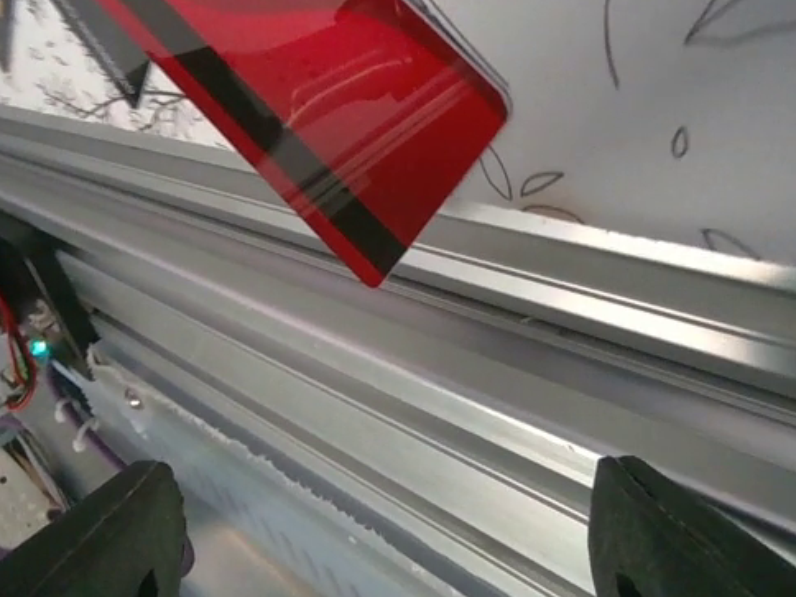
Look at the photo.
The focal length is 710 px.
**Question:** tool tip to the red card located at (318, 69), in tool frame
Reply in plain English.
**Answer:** 13 millimeters left, 50 millimeters up and 39 millimeters forward in the hand's frame.

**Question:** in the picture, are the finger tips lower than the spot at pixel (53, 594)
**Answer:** No.

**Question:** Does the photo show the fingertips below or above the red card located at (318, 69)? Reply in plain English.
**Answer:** In the photo, the fingertips are below the red card located at (318, 69).

